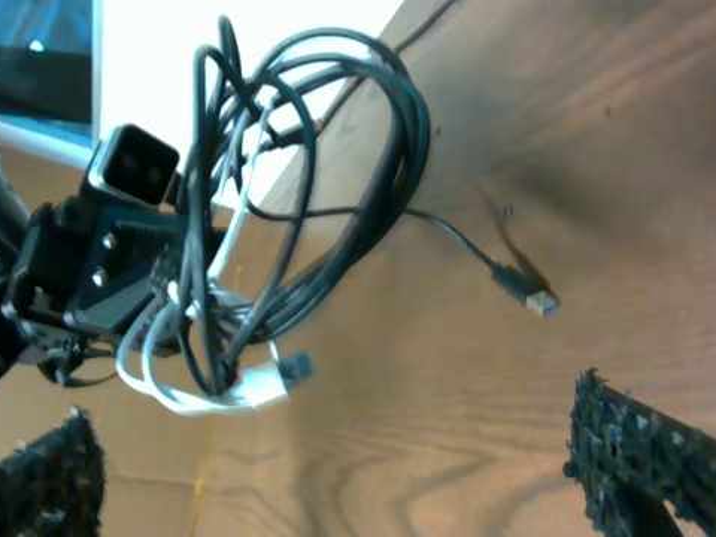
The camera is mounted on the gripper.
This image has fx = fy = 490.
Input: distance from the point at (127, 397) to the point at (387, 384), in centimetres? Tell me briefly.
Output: About 70.7 cm apart.
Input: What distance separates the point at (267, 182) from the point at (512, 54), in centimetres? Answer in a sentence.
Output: My estimate is 70.8 cm.
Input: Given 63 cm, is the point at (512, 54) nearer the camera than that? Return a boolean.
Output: true
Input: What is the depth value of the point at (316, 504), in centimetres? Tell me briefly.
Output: Approximately 47.3 cm.
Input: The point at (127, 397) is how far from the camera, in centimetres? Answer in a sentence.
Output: The point at (127, 397) sits about 91.2 cm away.
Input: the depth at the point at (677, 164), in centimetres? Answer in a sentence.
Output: Its depth is about 23.5 cm.
